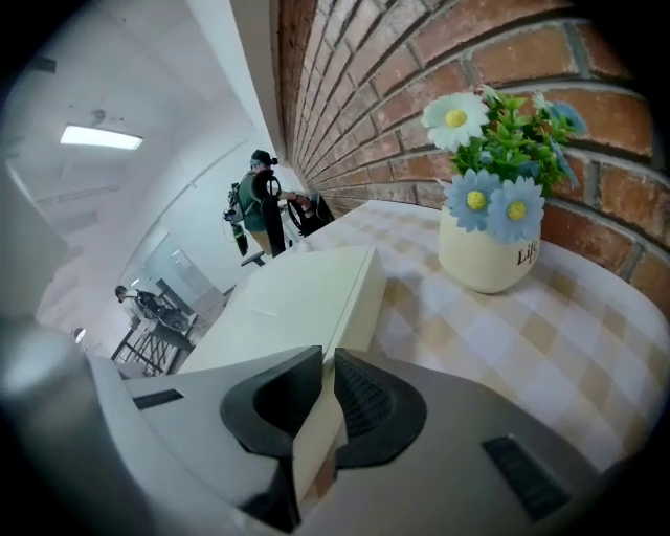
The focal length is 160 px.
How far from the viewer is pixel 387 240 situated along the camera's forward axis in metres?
0.296

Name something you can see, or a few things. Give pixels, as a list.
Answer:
- flower pot (488, 246)

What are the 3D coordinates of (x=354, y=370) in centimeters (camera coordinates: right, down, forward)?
(1.2, 5.6, 8.0)

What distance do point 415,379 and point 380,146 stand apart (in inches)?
17.16

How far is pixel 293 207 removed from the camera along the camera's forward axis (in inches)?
54.95

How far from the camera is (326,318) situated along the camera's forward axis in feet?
0.452

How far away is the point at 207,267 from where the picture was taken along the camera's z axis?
266.5cm

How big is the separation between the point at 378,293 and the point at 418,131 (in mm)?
282

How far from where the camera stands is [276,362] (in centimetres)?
8.0

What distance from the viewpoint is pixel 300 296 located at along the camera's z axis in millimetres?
168

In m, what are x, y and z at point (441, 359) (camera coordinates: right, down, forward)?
(0.093, 0.077, 0.110)

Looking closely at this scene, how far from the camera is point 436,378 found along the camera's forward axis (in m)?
0.060

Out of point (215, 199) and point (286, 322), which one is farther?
point (215, 199)

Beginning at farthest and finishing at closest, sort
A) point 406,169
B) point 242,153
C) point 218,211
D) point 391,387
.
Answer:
point 218,211
point 242,153
point 406,169
point 391,387

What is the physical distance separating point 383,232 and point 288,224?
2.132 meters

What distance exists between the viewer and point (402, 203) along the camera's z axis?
38.0 centimetres

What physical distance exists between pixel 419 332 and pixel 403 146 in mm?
335

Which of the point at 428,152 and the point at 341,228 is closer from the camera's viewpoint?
the point at 428,152
